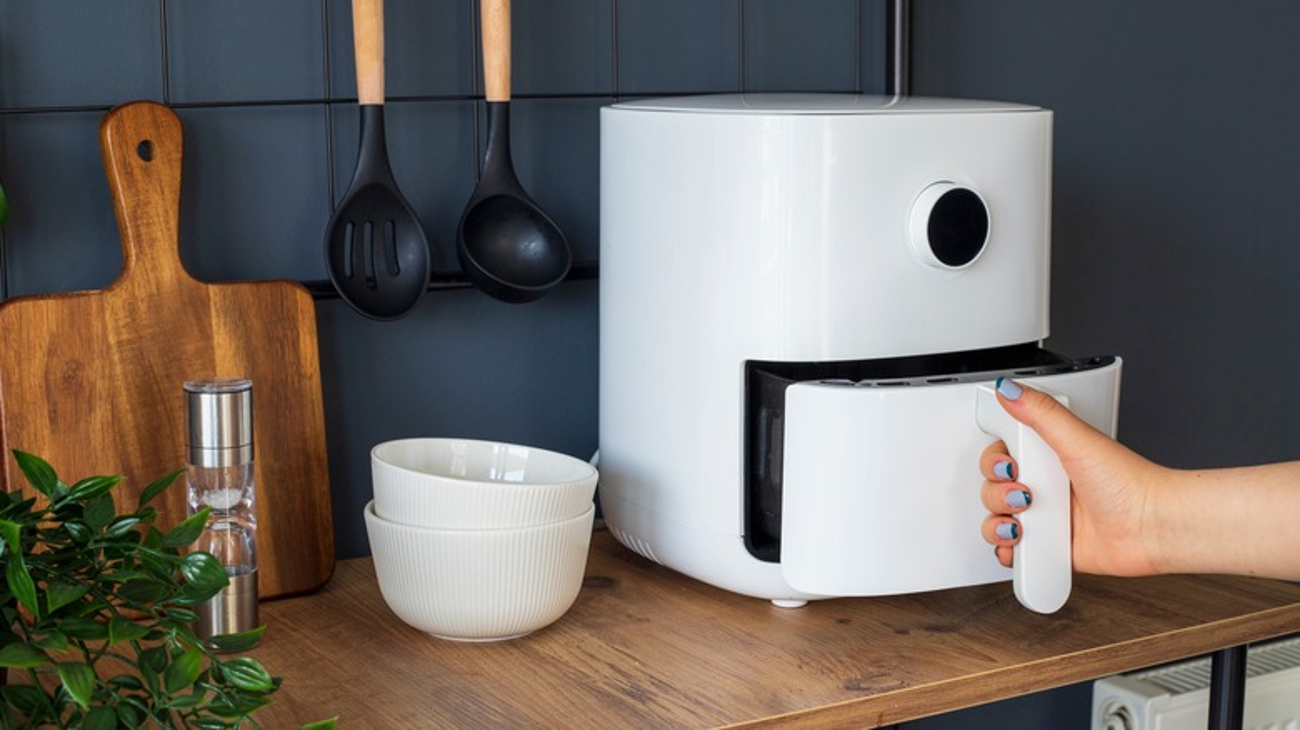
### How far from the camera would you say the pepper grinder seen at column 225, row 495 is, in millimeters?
1311

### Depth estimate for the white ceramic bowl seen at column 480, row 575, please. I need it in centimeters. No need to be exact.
130

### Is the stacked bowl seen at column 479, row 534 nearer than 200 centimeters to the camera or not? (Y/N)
Y

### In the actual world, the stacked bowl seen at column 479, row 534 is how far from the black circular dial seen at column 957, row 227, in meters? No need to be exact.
0.32

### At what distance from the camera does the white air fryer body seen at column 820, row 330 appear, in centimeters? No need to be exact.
131

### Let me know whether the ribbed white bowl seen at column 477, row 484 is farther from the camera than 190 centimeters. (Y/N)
N

